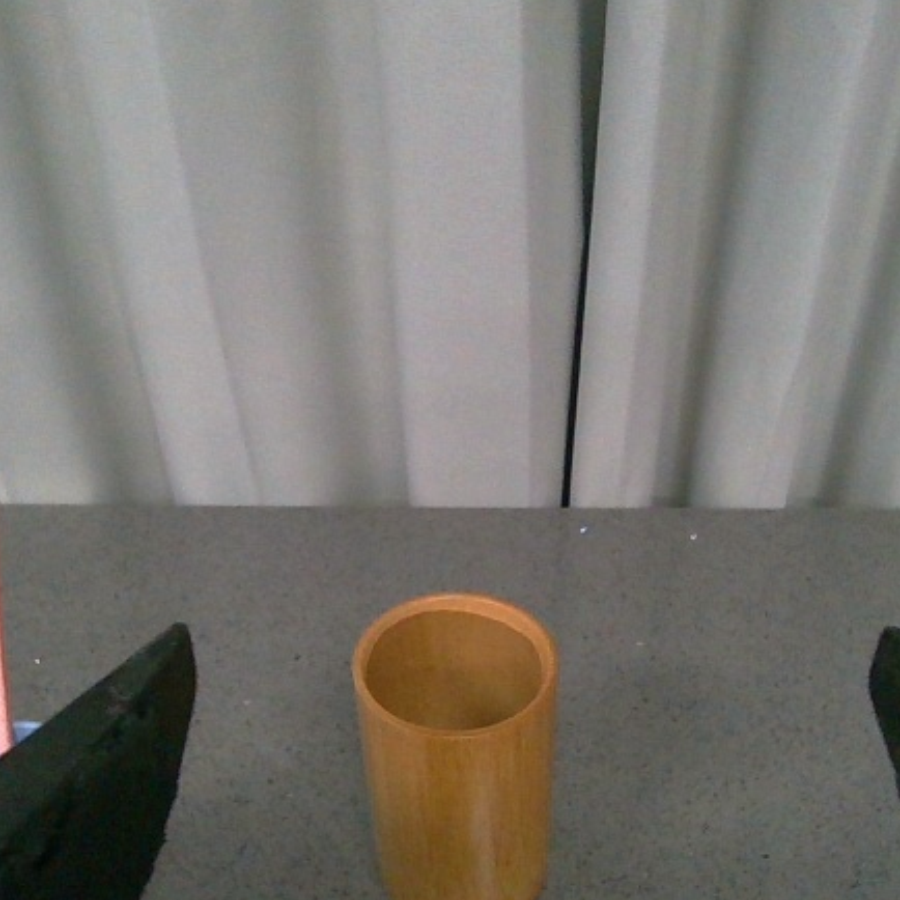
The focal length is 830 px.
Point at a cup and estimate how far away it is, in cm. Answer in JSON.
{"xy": [455, 670], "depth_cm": 36.8}
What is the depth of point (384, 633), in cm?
33.7
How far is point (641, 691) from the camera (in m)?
0.480
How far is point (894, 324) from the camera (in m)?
0.610
